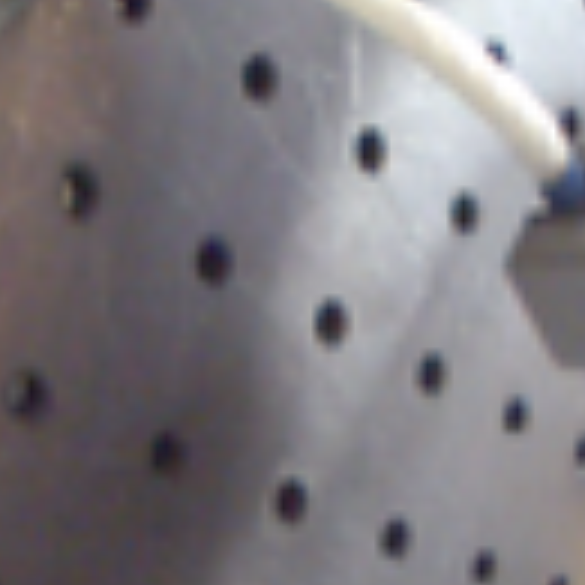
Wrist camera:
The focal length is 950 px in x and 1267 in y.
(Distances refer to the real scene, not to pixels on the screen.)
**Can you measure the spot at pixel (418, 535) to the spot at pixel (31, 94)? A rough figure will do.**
9 centimetres.

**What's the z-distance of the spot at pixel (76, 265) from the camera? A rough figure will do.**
14 centimetres.

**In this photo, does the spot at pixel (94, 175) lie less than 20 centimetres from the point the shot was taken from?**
Yes.

